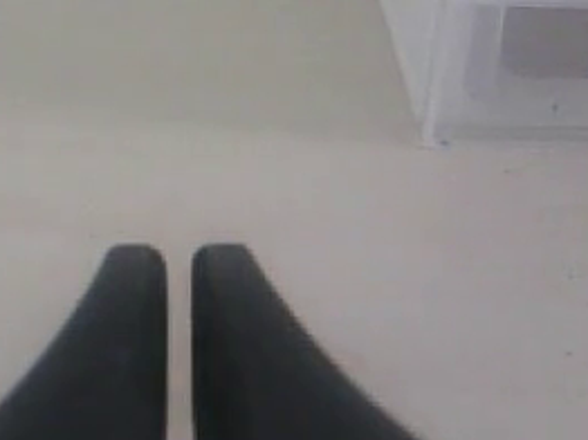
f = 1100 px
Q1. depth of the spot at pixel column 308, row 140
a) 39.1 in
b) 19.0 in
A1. b

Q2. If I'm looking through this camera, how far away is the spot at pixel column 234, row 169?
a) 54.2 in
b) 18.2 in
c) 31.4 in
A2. b

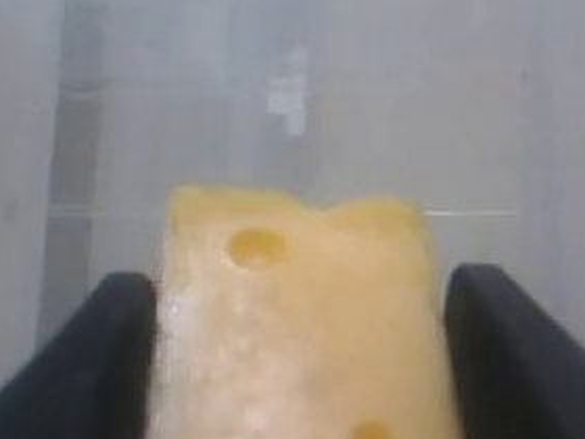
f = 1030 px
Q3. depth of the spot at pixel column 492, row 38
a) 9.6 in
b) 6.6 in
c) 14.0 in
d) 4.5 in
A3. c

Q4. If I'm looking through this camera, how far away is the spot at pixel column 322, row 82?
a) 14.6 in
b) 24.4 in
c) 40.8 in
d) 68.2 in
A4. a

